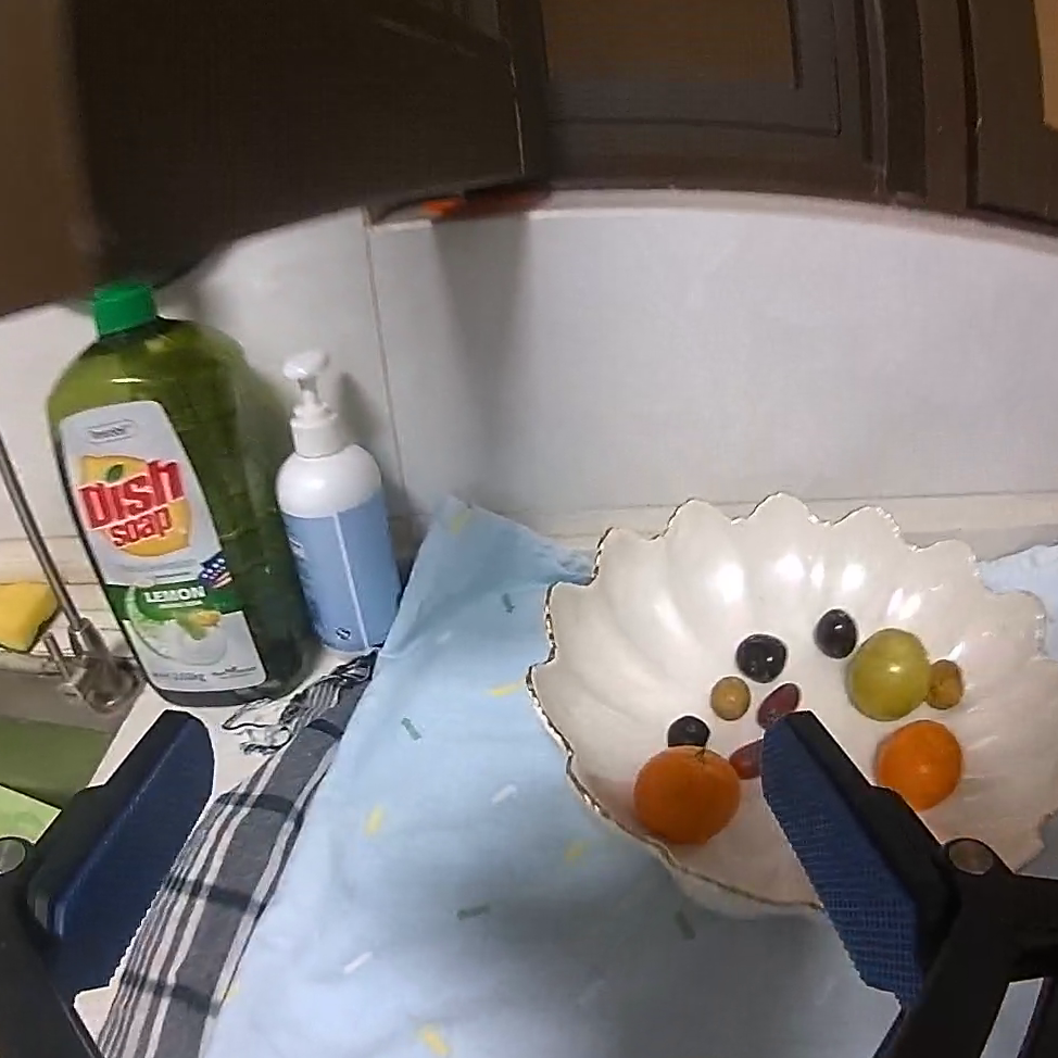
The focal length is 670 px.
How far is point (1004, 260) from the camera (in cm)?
31.2
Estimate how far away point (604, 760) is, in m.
0.293
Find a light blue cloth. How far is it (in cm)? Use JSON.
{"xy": [408, 983], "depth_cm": 22.4}
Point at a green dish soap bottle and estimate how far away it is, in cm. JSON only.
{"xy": [169, 527], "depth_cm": 31.3}
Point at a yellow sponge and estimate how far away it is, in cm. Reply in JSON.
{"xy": [3, 614], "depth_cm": 44.9}
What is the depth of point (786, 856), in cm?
25.1
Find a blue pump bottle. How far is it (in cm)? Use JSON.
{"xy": [338, 538], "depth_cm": 35.9}
